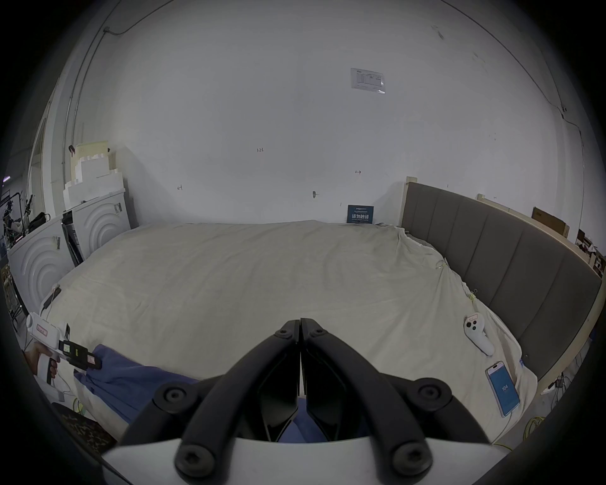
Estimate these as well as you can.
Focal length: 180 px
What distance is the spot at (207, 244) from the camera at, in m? 0.789
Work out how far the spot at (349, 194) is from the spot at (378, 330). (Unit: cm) 89.7
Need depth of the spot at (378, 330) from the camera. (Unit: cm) 37.4
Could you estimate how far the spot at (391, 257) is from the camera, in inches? 26.7
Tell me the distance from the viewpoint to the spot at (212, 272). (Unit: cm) 58.3
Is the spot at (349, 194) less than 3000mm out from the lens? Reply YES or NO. YES
